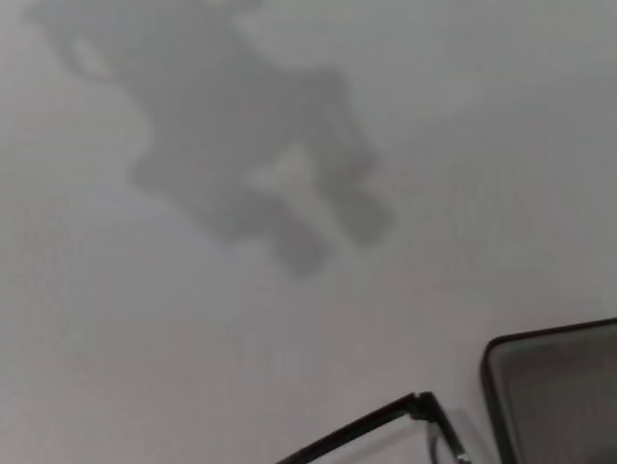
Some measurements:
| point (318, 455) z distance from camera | 0.28 metres |
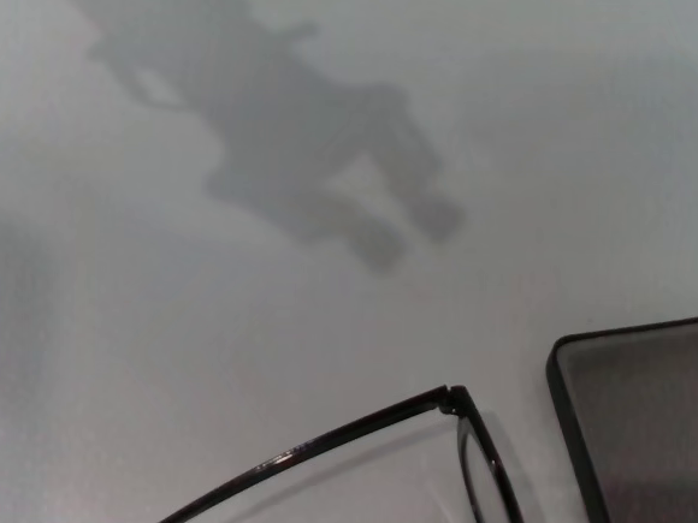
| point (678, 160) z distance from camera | 0.32 metres |
